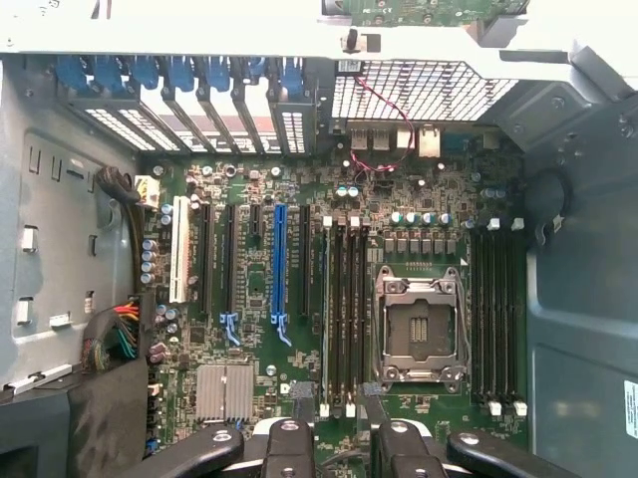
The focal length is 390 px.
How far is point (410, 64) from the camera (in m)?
0.221
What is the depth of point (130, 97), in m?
0.228
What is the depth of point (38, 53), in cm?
19.0
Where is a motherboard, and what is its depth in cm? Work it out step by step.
Position in the image: (322, 271)
Endpoints: (157, 304), (524, 291)
Size in pixels = sqrt((524 - 157)**2 + (304 - 291)**2) = 367 px
True size ~ 30.7 cm
Distance from the camera = focal length * true size / size in pixels = 390 * 30.7 / 367 = 32.6 cm
